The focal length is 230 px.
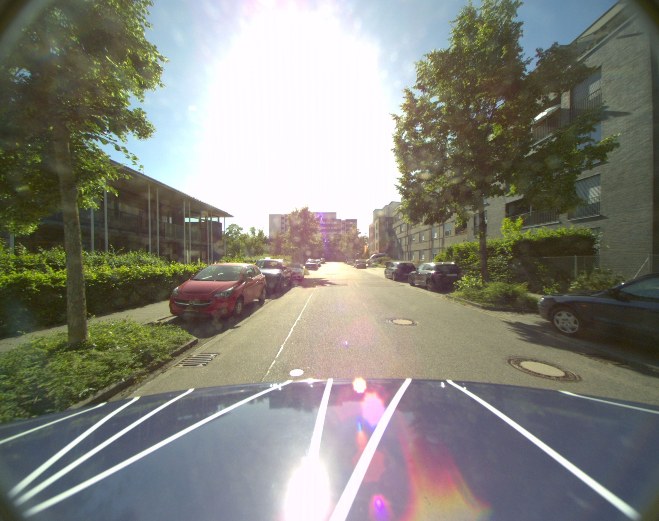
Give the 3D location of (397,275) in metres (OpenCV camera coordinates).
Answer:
(4.91, 0.91, 17.13)

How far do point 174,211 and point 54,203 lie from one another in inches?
905

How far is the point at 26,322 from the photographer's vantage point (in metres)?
4.87

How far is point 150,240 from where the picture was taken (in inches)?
768

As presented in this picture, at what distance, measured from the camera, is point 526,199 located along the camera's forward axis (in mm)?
6594

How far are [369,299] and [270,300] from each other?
4183 millimetres

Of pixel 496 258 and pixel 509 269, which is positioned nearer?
pixel 509 269

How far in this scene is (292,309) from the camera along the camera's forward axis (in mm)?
8007

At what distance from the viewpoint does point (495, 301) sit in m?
7.36

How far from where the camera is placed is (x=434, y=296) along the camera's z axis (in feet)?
34.4

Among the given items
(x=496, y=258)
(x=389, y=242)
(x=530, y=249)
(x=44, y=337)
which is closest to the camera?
(x=44, y=337)

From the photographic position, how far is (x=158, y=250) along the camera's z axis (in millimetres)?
20621

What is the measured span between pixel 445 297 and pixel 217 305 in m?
8.89

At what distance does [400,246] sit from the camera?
50280 mm

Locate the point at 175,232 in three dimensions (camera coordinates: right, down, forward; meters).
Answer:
(-13.21, -2.61, 19.73)

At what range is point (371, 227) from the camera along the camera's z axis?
74.7m

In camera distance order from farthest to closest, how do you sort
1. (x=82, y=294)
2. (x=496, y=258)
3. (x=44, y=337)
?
1. (x=496, y=258)
2. (x=82, y=294)
3. (x=44, y=337)

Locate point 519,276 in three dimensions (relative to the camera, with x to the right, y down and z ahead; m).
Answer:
(8.62, 0.60, 10.58)

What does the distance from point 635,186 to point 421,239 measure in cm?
2775

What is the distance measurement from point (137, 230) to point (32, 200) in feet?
50.6

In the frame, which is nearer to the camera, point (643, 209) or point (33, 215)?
point (33, 215)

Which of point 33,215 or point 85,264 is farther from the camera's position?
point 85,264

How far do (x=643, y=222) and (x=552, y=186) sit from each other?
958 cm
